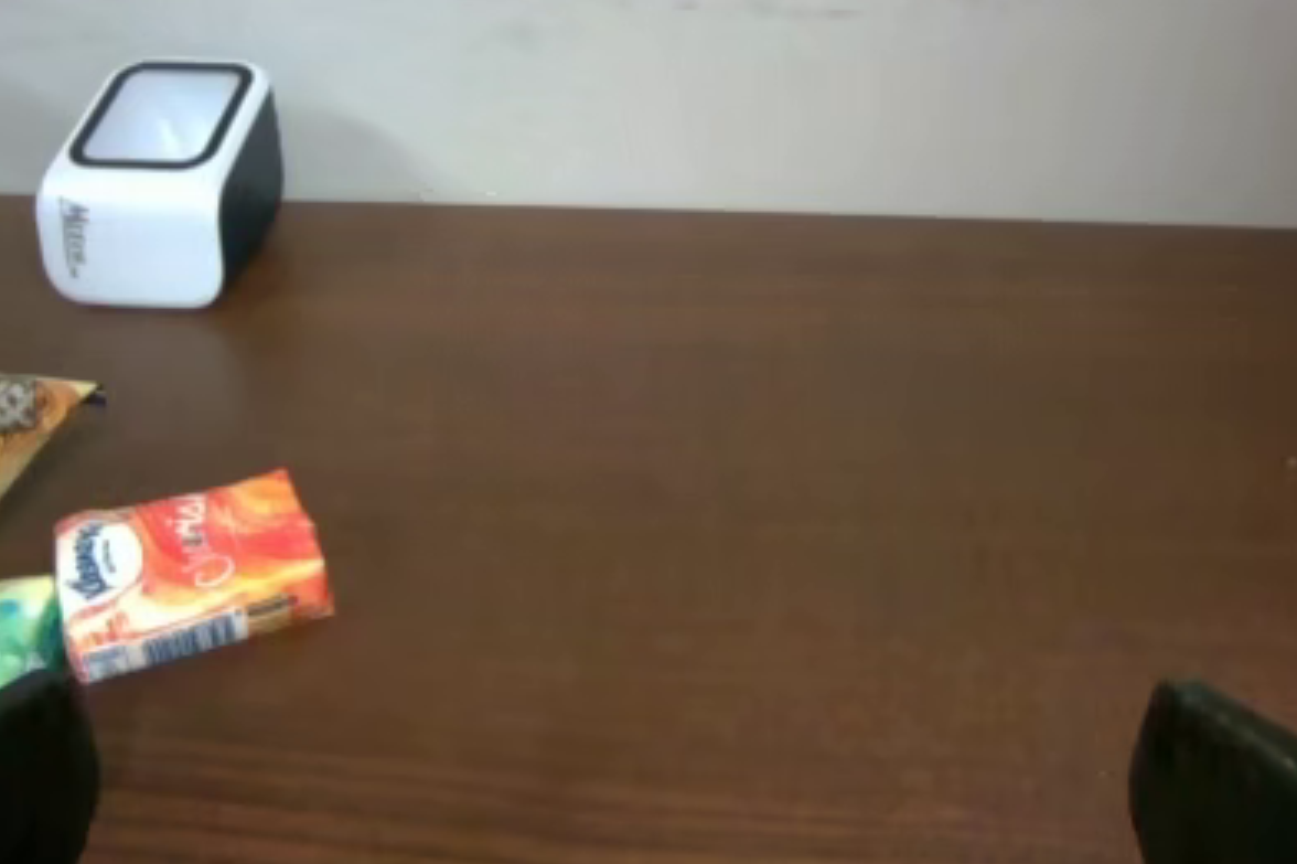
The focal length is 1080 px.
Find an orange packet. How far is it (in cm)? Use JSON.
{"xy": [196, 567], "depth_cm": 32.3}
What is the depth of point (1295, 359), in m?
0.490
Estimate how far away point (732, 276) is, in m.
0.556
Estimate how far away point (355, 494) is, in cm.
39.6
